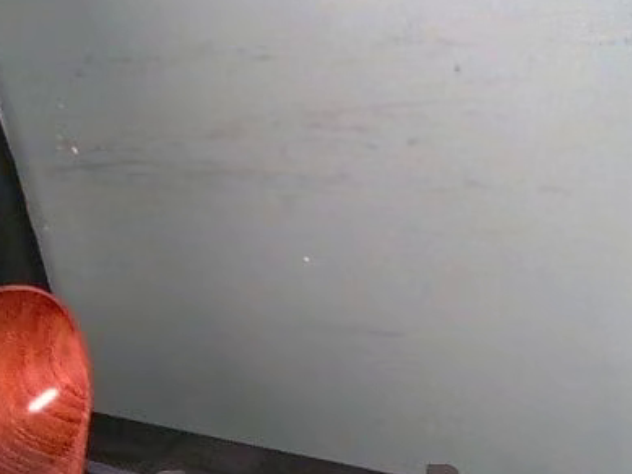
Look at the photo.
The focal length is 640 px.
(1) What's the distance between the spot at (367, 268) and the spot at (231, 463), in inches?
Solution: 12.8 in.
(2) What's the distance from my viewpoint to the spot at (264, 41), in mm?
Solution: 695 mm.
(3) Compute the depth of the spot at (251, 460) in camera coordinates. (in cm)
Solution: 48.2 cm.
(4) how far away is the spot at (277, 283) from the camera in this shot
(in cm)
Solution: 79.8 cm.
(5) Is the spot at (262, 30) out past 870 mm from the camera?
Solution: Nope.
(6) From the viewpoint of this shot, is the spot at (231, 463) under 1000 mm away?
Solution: Yep.
